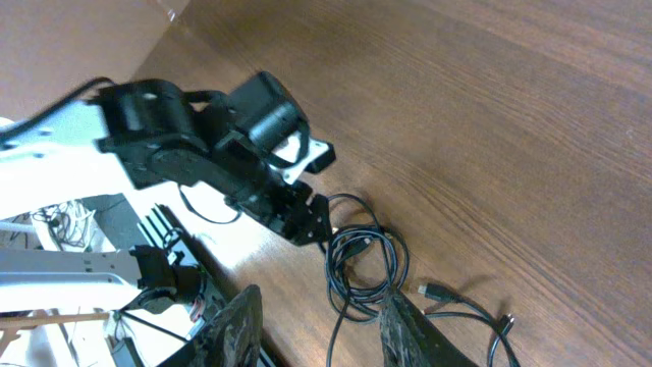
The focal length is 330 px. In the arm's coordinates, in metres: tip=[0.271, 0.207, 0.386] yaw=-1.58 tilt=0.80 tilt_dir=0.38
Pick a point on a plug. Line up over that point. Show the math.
Plug: pixel (438, 292)
Going straight down, the gripper lands at: (431, 288)
Error right in the image ≈ 0.008 m
Error up in the image ≈ -0.005 m
Image right, in the arm's axes = (cos(yaw), sin(yaw)) = (cos(-1.58), sin(-1.58)) = (-0.009, -1.000)
Image up, in the arm's axes = (-sin(yaw), cos(yaw)) = (1.000, -0.009)
Move = error right × image right + error up × image up = 0.008 × (-0.009, -1.000) + (-0.005) × (1.000, -0.009) = (-0.005, -0.008) m
Target = tip + move = (0.271, 0.207) + (-0.005, -0.008) = (0.266, 0.199) m
Length of the move = √((-0.005)² + (-0.008)²) = 0.009 m
Lined up to begin with (within 0.02 m)? 0.009 < 0.02, so yes
